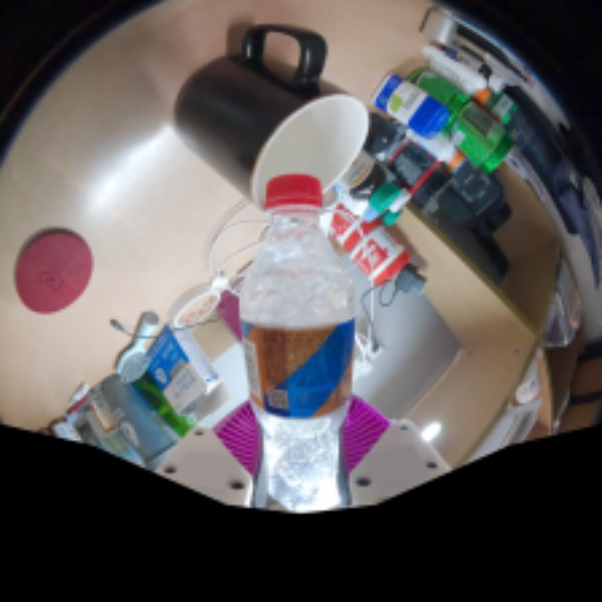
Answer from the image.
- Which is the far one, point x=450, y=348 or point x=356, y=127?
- point x=450, y=348
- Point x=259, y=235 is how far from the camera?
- about 35.7 cm
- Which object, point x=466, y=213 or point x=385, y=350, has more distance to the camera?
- point x=385, y=350
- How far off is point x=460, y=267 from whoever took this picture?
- about 35.8 cm
